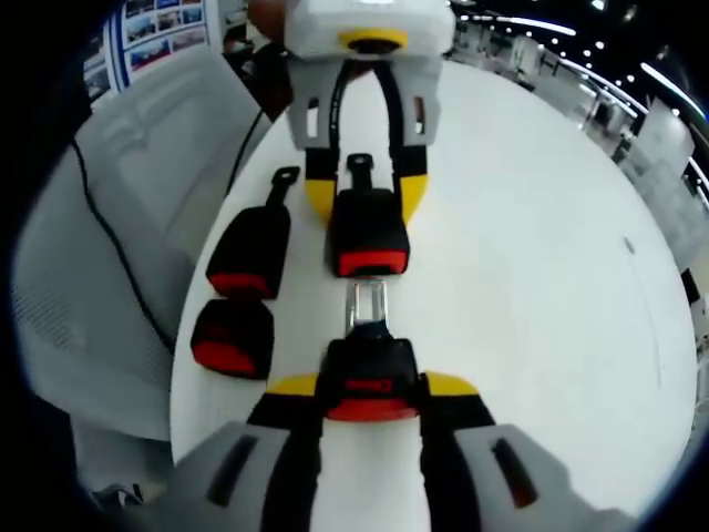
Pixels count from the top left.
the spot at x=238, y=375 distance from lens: 0.122 m
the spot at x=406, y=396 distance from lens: 0.108 m
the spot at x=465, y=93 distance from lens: 0.451 m
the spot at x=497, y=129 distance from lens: 0.329 m
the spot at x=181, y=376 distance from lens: 0.127 m
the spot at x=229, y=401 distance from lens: 0.122 m
